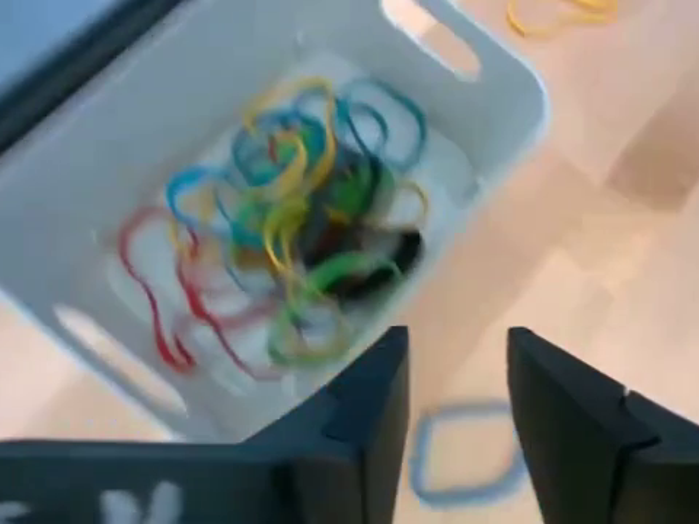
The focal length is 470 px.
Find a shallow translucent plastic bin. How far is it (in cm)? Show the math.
Pixel: (48, 204)
Endpoints: (118, 59), (405, 297)
Apparent size = √((405 − 118)² + (297 − 59)²) = 373 px
Actual size ≈ 15.1 cm
Distance = focal length × actual size / apparent size = 470 × 15.1 / 373 = 19.0 cm
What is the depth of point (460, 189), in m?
0.263
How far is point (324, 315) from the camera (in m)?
0.238
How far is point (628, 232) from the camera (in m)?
0.276
